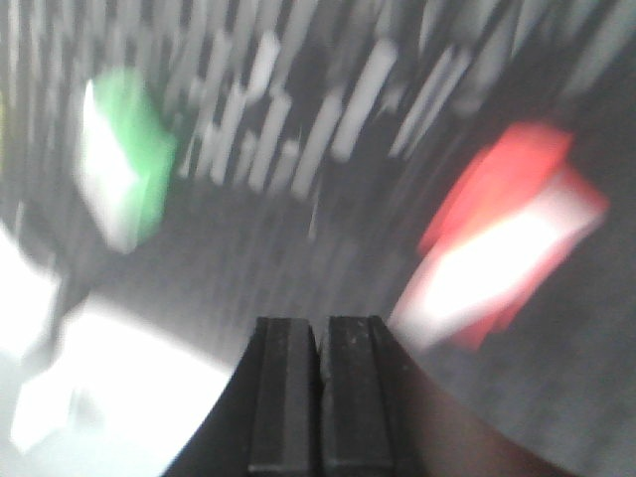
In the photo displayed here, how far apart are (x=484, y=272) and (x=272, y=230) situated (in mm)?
85

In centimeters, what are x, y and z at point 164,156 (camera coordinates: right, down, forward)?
(-6.6, -2.9, 21.3)

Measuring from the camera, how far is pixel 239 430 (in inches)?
2.98

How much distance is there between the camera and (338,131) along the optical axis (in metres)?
0.183

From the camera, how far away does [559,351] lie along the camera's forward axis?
0.186m

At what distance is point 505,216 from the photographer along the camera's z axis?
0.169 m

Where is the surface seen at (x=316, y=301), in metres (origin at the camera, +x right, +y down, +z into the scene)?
(0.000, 0.033, 0.207)

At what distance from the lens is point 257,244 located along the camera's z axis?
0.698 ft

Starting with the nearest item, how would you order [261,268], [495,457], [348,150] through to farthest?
[495,457], [348,150], [261,268]

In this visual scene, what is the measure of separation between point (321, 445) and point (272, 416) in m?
0.010

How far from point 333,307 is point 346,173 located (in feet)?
0.183

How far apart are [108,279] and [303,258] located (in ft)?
0.577

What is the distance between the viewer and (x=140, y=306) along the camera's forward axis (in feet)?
1.040

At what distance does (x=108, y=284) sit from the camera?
0.326 metres

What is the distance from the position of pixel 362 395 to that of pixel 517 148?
11.8 centimetres

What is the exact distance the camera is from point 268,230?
207mm

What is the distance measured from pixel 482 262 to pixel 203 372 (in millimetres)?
190

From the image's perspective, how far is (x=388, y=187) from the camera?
0.188 metres

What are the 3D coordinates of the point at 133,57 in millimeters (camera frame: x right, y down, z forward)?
(-78, -71, 211)

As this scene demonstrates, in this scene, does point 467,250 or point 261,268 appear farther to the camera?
point 261,268

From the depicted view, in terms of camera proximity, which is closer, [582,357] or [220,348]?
[582,357]

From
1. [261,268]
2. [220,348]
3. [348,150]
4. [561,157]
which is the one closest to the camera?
[561,157]

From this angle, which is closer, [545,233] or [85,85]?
[545,233]
